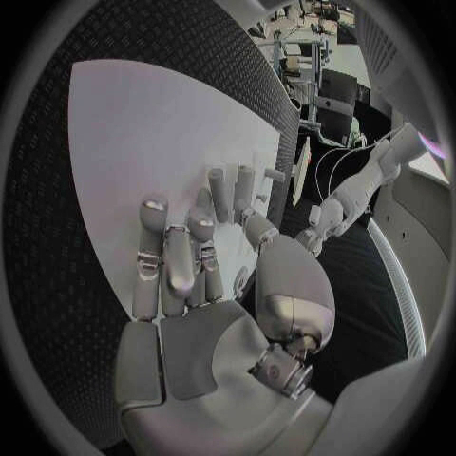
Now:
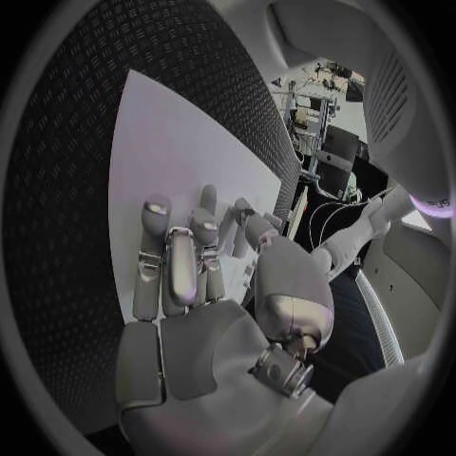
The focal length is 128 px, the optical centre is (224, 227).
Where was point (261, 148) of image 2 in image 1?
[252, 100]
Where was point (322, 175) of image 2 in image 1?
[323, 122]
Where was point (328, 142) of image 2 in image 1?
[325, 87]
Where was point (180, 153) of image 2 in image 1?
[154, 125]
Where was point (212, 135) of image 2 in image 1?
[189, 95]
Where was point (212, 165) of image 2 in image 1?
[196, 129]
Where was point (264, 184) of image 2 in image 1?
[262, 139]
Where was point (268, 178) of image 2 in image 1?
[265, 131]
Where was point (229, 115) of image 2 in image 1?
[206, 69]
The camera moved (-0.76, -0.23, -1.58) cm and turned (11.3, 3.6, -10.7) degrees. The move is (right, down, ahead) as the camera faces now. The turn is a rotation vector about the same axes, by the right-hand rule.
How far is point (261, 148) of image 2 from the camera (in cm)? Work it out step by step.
Same point in image 1: (252, 100)
Lens distortion: too large to triangulate
Estimated depth: about 19.9 cm
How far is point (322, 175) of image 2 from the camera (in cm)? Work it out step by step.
Same point in image 1: (323, 122)
Lens distortion: too large to triangulate
Estimated depth: about 98.2 cm
